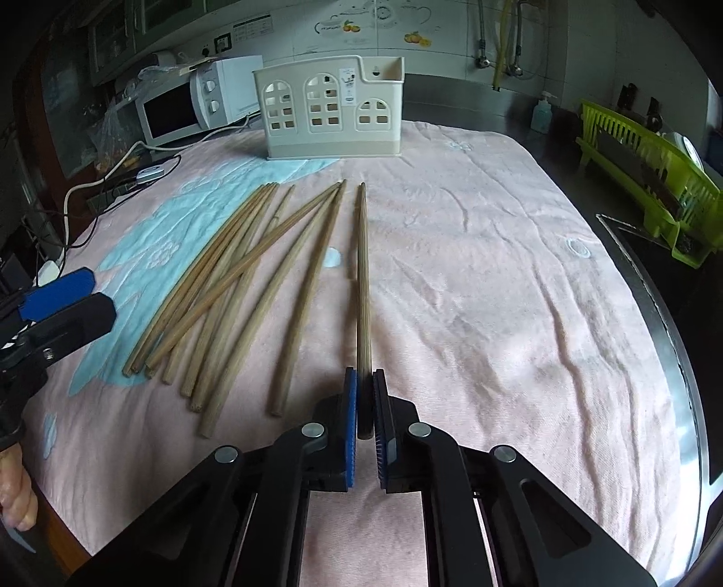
Range to the pink towel at pixel (497, 294), in cm? Roughly is fine. Answer in a sentence.
I'd say 17 centimetres.
Who is nearer to the camera, point (196, 255) or the cream utensil holder at pixel (332, 113)? Answer in a sentence.
That's point (196, 255).
Find the depth of the single wooden chopstick at pixel (362, 271). Answer in cm. Roughly is fine. Answer in a sentence.
Its depth is about 18 centimetres.
Next: point (194, 433) or point (309, 538), which is closer to the camera? Tell me briefly.
Closer: point (309, 538)
is point (506, 465) closer than 4.7 centimetres to the camera
Answer yes or no.
no
distance camera point (246, 145)
Answer in cm. Roughly is fine. Tell me briefly.
Close to 44 centimetres.
